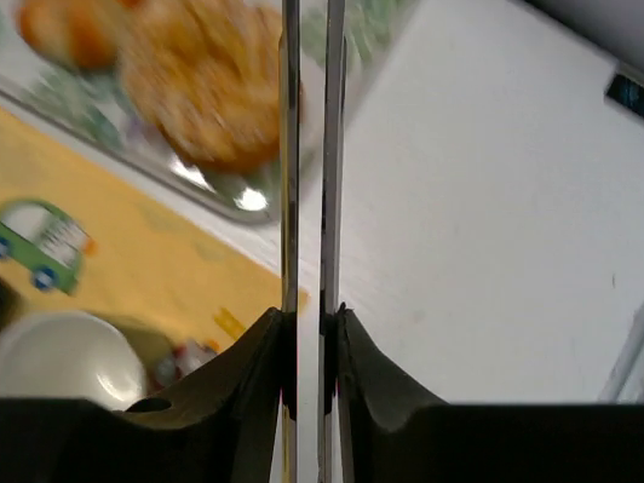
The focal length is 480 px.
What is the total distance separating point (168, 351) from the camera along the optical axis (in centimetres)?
36.1

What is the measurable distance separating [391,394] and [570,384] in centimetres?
36.7

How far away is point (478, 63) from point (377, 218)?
6.60 inches

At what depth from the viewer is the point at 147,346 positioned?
361mm

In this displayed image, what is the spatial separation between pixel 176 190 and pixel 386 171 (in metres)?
0.172

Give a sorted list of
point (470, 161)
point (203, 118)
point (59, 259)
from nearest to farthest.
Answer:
point (203, 118), point (59, 259), point (470, 161)

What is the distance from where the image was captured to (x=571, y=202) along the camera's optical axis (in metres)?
0.405

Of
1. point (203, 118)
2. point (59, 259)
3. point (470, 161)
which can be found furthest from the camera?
point (470, 161)

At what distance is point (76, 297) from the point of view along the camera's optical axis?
0.364 metres

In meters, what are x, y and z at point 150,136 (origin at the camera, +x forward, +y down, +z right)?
(0.384, -0.084, -0.136)

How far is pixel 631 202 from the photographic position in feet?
1.341

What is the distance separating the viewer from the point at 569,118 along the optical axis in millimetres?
417

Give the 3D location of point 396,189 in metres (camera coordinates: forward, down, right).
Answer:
(0.396, -0.043, 0.062)

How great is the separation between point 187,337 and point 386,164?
0.698ft

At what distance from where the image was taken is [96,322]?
0.836 ft

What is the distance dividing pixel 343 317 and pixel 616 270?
36.2 cm

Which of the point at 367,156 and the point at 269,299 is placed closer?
the point at 269,299

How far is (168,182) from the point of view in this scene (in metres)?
0.383

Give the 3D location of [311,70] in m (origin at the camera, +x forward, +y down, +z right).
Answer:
(0.403, -0.142, -0.008)

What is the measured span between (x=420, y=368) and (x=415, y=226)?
0.115m

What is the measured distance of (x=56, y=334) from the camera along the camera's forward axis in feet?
0.831

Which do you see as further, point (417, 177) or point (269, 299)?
point (417, 177)
